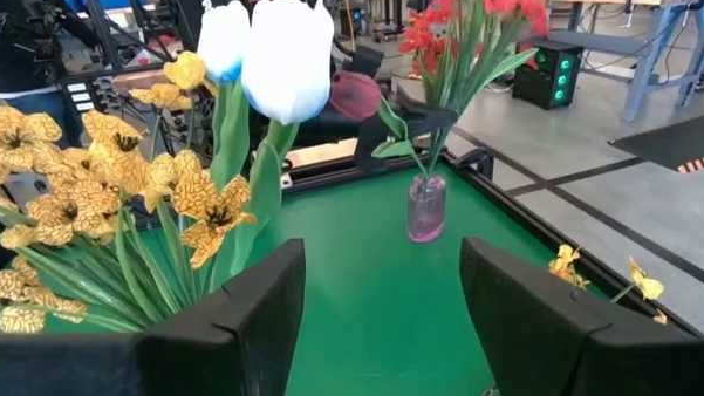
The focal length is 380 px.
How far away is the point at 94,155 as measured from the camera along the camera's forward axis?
0.547ft

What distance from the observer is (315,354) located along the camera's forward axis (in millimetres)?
380

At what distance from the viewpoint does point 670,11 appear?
8.217ft

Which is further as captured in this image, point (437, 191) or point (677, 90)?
point (677, 90)

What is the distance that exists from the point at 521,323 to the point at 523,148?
2.78 meters

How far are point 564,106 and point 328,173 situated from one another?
10.379 feet

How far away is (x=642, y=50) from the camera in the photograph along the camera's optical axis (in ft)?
8.70

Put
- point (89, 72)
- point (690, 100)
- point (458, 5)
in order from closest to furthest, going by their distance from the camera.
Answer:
point (458, 5) → point (89, 72) → point (690, 100)

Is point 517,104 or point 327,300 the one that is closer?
point 327,300

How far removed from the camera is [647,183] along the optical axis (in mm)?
2098

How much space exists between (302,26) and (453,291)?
1.206 ft

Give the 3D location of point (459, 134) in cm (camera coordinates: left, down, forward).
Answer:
(-80.8, -48.1, 287.7)

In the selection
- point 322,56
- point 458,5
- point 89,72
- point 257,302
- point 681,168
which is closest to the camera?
point 257,302

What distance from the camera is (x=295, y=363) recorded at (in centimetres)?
37.2

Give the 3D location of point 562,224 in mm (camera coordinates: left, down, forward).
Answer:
(-1012, 126, 1848)

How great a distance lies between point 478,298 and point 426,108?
36.5 centimetres

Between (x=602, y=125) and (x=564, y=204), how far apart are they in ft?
3.96

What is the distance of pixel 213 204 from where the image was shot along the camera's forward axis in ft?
0.46

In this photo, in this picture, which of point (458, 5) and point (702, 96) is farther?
point (702, 96)

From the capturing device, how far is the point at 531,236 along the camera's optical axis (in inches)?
20.08

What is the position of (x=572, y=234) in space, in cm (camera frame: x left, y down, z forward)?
(-101.9, 17.0, 178.2)

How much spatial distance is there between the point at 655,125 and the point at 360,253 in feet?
10.18

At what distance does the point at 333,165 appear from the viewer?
0.70 metres
